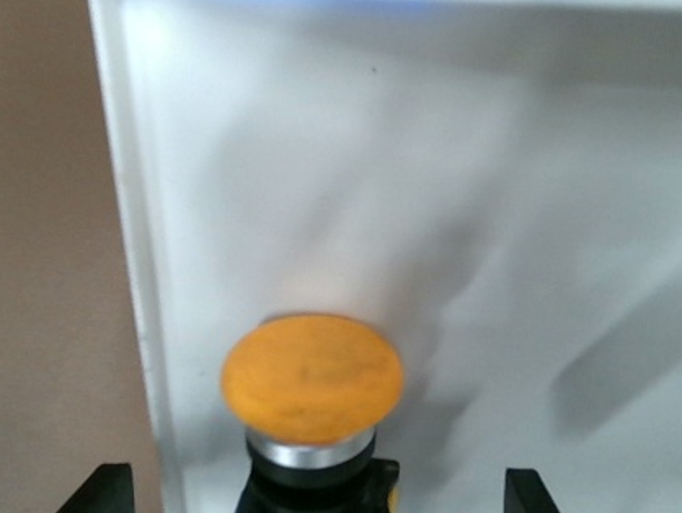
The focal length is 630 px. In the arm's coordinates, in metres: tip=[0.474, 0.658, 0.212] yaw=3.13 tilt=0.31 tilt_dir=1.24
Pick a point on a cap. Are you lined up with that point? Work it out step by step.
Cap: at (314, 376)
Where the gripper would land: (324, 484)
Error right in the image ~ -0.002 m
Error up in the image ~ 0.029 m
Image right, in the arm's axes = (cos(yaw), sin(yaw)) = (cos(3.13), sin(3.13)) = (-1.000, 0.012)
Image up, in the arm's axes = (-sin(yaw), cos(yaw)) = (-0.012, -1.000)
Move = error right * image right + error up * image up = -0.002 * (-1.000, 0.012) + 0.029 * (-0.012, -1.000) = (0.002, -0.029) m
New position = tip + move = (0.474, 0.658) + (0.002, -0.029) = (0.476, 0.629) m
Length of the move = sqrt(0.002**2 + (-0.029)**2) = 0.029 m
Lined up (within 0.02 m)? 0.029 >= 0.02, so no
